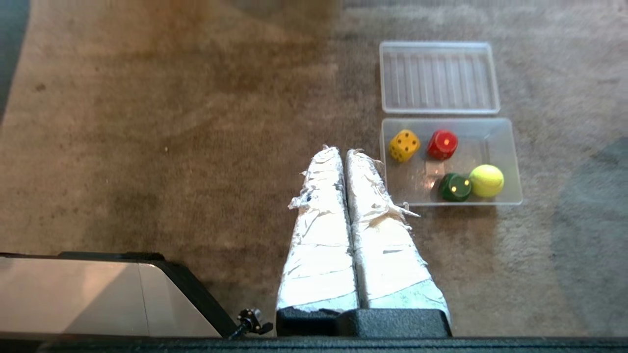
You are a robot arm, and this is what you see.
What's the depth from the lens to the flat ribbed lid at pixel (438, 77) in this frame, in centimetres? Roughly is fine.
around 75 centimetres
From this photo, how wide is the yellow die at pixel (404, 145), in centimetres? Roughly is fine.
around 7 centimetres
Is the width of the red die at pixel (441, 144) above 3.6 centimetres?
yes
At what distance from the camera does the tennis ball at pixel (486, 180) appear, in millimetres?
around 644 millimetres
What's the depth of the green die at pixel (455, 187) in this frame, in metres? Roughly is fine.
around 0.64 metres
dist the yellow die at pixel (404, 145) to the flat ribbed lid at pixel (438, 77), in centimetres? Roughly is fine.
around 23 centimetres
